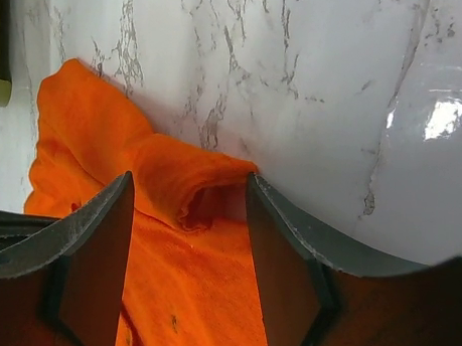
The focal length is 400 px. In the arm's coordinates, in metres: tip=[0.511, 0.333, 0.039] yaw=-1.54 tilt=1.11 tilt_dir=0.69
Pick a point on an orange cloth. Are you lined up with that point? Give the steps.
Orange cloth: pixel (190, 314)
Where the gripper would land, going straight down: (199, 181)
Gap right in the picture ~ -0.027 m
Gap up in the picture ~ -0.072 m
Picture right, in the arm's axes = (cos(yaw), sin(yaw)) = (cos(-1.54), sin(-1.54)) = (0.031, -1.000)
Picture up, in the arm's axes = (-sin(yaw), cos(yaw)) = (1.000, 0.031)
Move = gap right * picture right + gap up * picture up = -0.027 * (0.031, -1.000) + (-0.072) * (1.000, 0.031) = (-0.073, 0.025) m
Target = tip + move = (0.511, 0.333) + (-0.073, 0.025) = (0.438, 0.358) m
Length of the move = sqrt((-0.073)**2 + 0.025**2) = 0.077 m
Lined up (within 0.02 m)? 0.077 >= 0.02, so no
